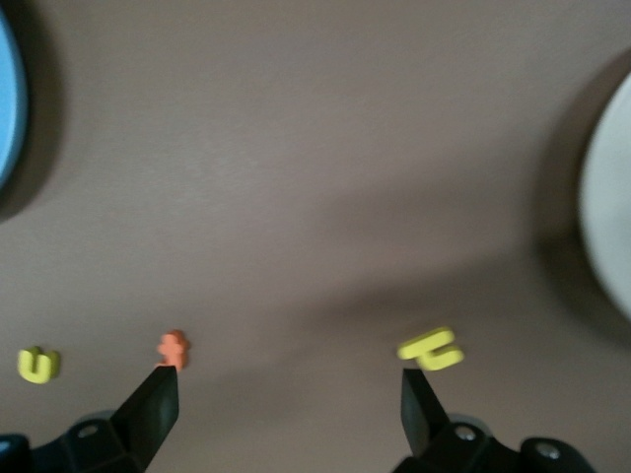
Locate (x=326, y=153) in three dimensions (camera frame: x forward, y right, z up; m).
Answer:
(0.236, 0.005, 0.052)

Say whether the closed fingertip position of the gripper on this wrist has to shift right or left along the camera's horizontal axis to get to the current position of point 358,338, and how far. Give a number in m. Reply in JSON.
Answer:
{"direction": "right", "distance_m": 0.038}

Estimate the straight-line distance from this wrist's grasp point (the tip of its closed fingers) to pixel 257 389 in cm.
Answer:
11.9

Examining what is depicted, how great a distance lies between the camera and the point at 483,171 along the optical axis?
22.7cm

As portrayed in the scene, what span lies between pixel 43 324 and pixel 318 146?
0.24m

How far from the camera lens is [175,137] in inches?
9.64

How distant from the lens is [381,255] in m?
0.24

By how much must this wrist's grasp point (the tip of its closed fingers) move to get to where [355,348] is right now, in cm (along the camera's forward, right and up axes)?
(9.2, 3.6, -1.4)

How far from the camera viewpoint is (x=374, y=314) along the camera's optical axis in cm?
25.0

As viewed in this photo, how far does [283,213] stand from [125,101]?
0.12 m

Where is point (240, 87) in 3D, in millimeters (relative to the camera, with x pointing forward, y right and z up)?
(235, -48, 93)

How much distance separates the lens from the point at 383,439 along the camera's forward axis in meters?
0.27

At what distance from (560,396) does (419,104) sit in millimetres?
208

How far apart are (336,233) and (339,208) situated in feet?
0.05

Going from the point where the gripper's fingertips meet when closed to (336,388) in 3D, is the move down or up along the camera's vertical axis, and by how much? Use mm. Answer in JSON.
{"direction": "down", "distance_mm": 44}

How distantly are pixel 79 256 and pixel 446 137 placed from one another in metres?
0.26

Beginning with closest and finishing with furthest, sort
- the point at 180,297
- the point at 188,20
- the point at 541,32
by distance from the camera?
the point at 541,32, the point at 188,20, the point at 180,297

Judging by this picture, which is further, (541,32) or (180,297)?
(180,297)

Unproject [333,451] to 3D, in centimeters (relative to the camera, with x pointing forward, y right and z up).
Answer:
(27.1, 1.1, -15.3)

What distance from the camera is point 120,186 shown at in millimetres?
254

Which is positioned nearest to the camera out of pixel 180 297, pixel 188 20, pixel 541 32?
pixel 541 32

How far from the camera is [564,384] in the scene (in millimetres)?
244

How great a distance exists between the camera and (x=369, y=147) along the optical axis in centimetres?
23.3

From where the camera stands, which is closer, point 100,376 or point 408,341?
point 408,341

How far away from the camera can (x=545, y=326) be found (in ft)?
0.79

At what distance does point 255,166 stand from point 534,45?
0.18m

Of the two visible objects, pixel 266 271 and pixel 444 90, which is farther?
pixel 266 271
